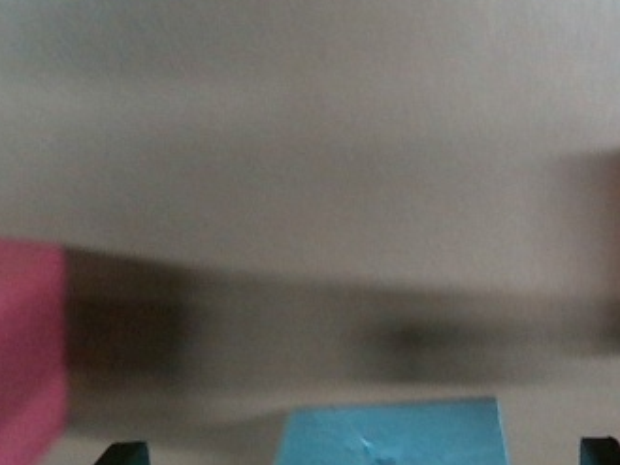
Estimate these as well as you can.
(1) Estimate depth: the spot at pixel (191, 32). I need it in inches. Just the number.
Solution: 7.4
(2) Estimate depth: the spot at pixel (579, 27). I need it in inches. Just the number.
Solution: 6.8
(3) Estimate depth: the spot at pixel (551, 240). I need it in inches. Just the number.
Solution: 7.6
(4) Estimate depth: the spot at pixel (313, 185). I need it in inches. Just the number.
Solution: 7.8
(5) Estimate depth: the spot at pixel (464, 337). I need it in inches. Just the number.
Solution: 8.1
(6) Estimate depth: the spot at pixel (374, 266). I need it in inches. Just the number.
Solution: 8.0
